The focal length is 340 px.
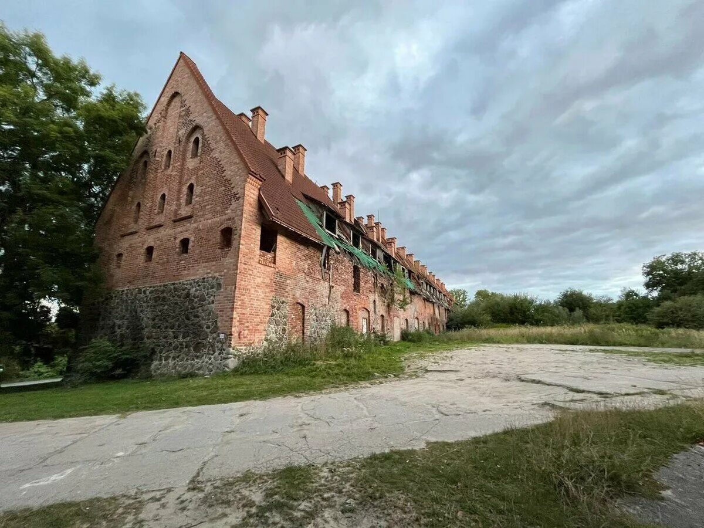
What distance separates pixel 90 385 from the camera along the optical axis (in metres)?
11.4

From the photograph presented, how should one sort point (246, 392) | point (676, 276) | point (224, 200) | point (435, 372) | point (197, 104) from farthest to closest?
point (676, 276) → point (197, 104) → point (224, 200) → point (435, 372) → point (246, 392)

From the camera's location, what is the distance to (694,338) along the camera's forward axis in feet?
52.9

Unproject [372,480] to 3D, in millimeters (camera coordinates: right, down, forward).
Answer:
(183, 1958, 3047)

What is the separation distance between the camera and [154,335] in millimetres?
12859

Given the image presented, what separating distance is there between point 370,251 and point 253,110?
442 inches

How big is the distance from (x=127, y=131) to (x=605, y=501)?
794 inches

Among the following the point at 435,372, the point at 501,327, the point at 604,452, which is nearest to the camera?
the point at 604,452

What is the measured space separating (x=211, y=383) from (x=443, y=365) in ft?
22.9

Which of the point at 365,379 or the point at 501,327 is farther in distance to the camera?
the point at 501,327

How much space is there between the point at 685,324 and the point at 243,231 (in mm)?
36994

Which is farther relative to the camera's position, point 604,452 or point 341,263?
point 341,263

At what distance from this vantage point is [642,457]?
124 inches

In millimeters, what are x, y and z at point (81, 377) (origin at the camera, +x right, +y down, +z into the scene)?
(-9888, 4155, 12344)

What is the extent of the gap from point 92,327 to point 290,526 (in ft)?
55.7

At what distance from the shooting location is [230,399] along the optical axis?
7.16 m

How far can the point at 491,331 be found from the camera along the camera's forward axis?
27.9 m

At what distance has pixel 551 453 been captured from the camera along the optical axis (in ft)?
10.1

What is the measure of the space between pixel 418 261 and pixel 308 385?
1491 inches

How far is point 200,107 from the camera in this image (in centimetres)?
1478

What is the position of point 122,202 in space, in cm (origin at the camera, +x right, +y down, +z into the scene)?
(-1113, -301, 1639)

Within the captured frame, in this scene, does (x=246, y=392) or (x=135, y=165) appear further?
(x=135, y=165)

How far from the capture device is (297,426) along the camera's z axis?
195 inches
